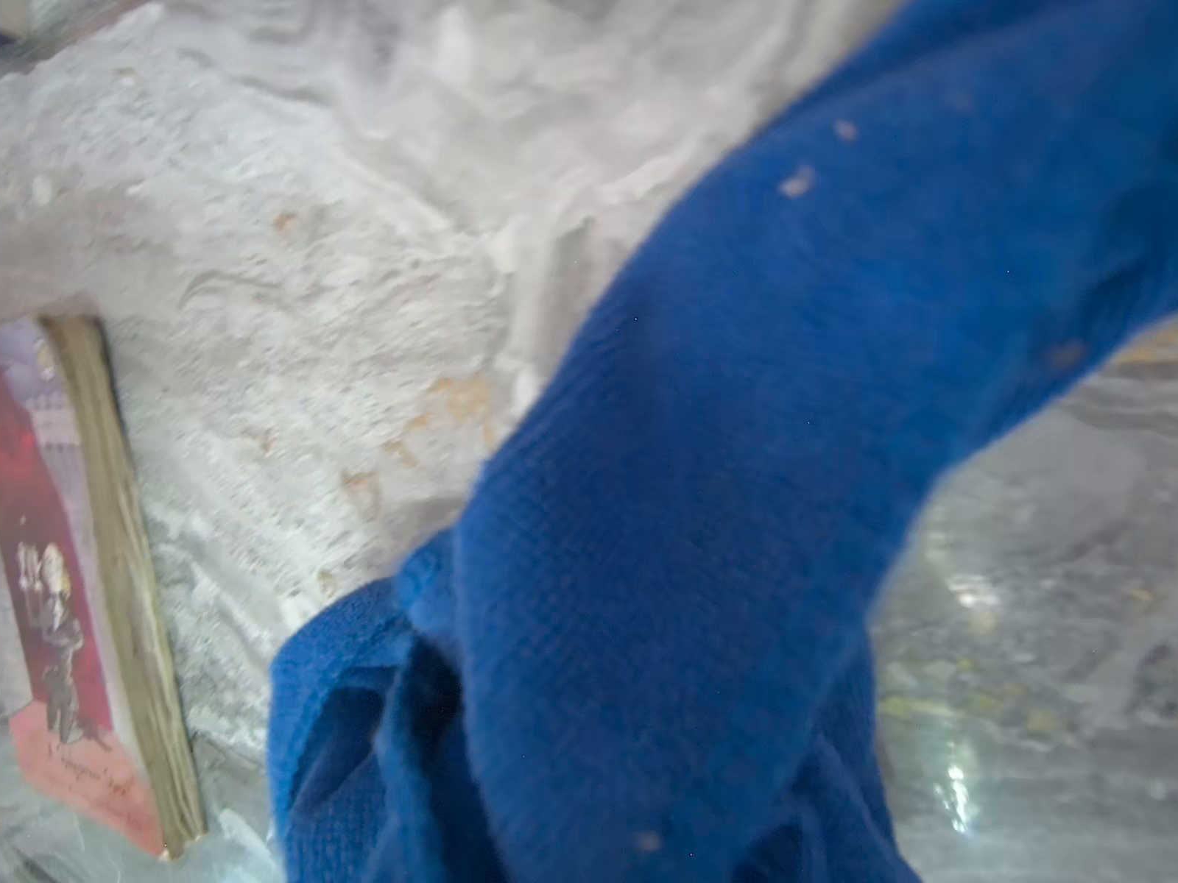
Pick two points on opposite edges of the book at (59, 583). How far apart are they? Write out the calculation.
True span ≈ 20.7 cm
Endpoints: (3, 324), (113, 827)
Apparent span = √((113 - 3)² + (827 - 324)²) = 515 px
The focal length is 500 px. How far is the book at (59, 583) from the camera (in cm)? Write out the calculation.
Distance from the camera = focal length · true span / apparent span = 500 · 20.7 / 515 = 20.1 cm
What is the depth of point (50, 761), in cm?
24.3
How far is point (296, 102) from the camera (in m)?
0.136
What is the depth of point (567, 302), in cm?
11.5
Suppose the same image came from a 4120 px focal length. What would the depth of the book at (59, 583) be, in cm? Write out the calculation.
Distance from the camera = focal length · true span / apparent span = 4120 · 20.7 / 515 = 165.6 cm
